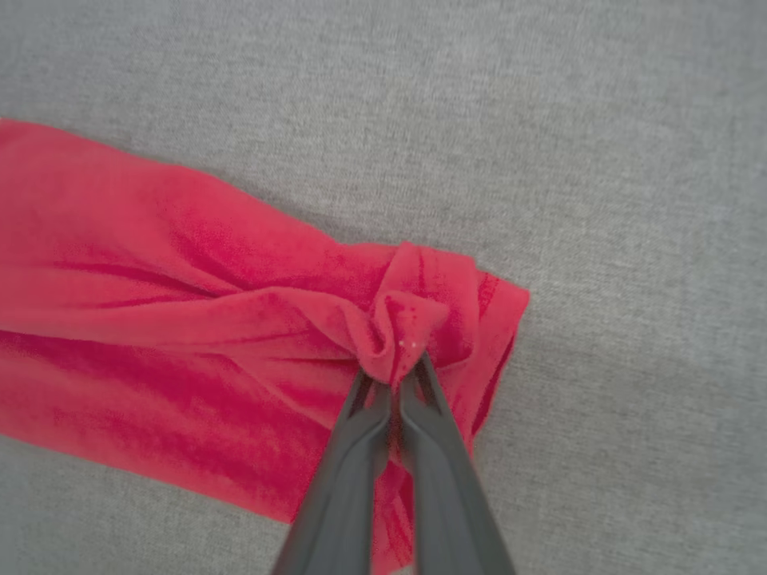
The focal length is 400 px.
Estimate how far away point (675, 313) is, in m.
0.132
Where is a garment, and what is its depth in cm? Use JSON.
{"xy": [113, 272], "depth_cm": 13.7}
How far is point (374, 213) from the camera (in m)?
0.146
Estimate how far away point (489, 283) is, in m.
0.130
